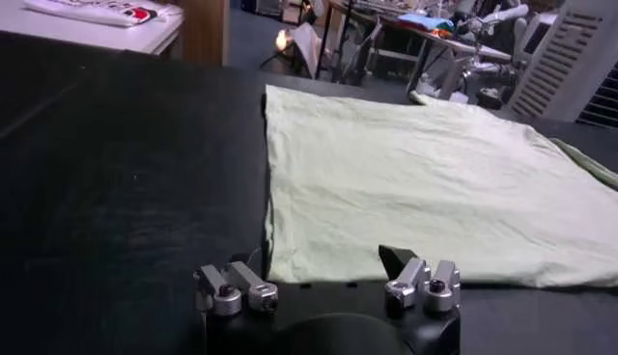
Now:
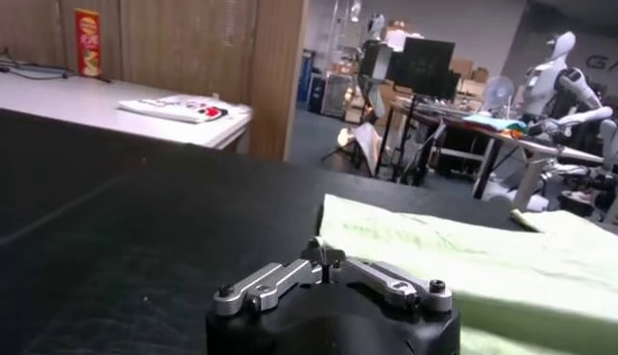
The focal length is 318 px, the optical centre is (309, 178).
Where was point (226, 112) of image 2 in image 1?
[155, 13]
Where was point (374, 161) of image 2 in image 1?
[314, 65]
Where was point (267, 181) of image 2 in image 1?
[214, 84]
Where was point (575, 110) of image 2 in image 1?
[499, 8]
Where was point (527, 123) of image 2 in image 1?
[456, 22]
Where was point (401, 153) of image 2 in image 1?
[339, 56]
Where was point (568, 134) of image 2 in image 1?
[491, 33]
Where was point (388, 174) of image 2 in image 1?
[328, 78]
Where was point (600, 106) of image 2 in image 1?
[519, 4]
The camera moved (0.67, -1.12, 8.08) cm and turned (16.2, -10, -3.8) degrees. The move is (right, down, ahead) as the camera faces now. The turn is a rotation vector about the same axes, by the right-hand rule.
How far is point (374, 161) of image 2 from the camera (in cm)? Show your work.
Same point in image 1: (314, 65)
Lens distortion: small
With the camera's turn undone = (314, 65) rotated by (-16.2, 10, 3.8) degrees = (373, 161)
Shift in x = 373 − 374 = -1 px, too small to triangulate
Depth ≈ 321.7 cm
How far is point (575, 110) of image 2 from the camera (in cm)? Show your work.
Same point in image 1: (499, 8)
Lens distortion: small
With the camera's turn undone = (499, 8) rotated by (-16.2, 10, 3.8) degrees = (567, 112)
Shift in x = 567 − 575 = -8 px, too small to triangulate
Depth ≈ 234.7 cm
